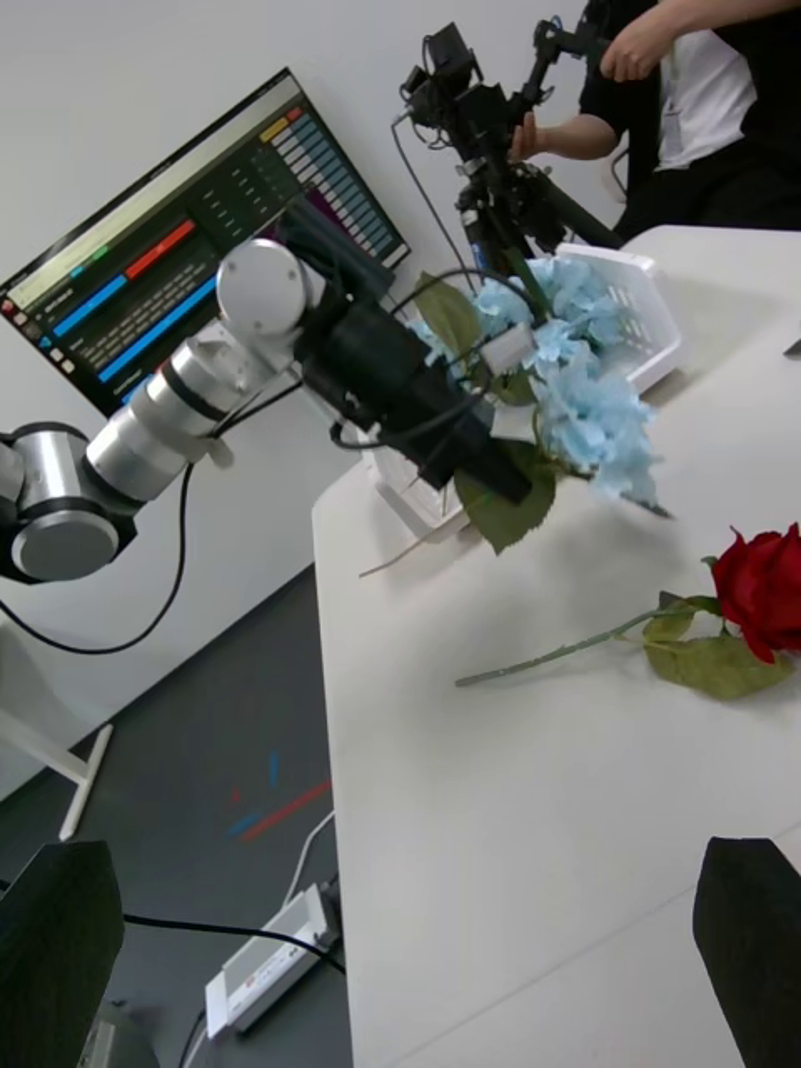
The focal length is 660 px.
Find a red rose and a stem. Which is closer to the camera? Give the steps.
Red rose: at (763, 588), depth ≈ 37.1 cm
Stem: at (616, 631), depth ≈ 48.3 cm
Depths: 37.1 < 48.3
Closer: red rose
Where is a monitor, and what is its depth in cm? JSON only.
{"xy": [107, 306], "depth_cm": 180.1}
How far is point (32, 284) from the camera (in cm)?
171.8
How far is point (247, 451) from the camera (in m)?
2.57
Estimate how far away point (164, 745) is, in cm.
261.3
